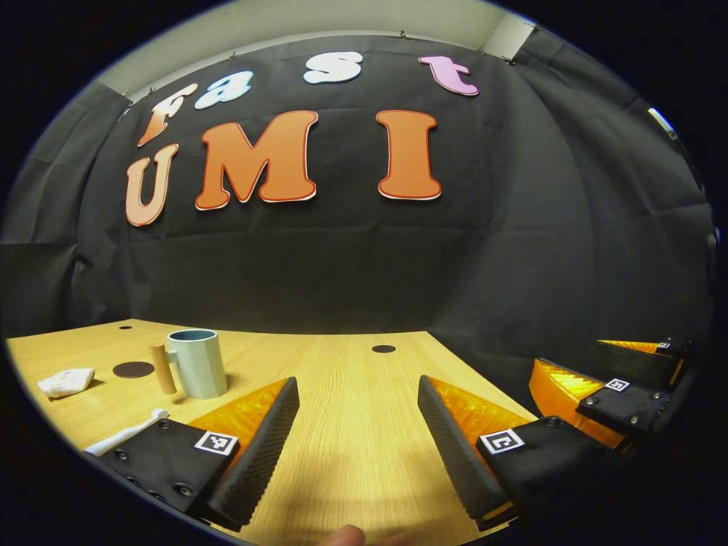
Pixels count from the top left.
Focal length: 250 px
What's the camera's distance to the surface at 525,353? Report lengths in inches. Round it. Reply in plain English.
Relative to the camera, the surface at 525,353 sits at a depth of 22 in.
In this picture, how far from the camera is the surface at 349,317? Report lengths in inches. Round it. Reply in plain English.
The surface at 349,317 sits 26 in from the camera.
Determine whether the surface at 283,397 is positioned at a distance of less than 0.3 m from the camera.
Yes
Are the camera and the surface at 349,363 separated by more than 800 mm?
No
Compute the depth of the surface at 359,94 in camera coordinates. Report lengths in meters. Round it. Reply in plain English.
Seen from the camera, the surface at 359,94 lies at a depth of 0.54 m.
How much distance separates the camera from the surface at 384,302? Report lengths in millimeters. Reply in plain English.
From the viewpoint of this photo, the surface at 384,302 is 656 mm away.
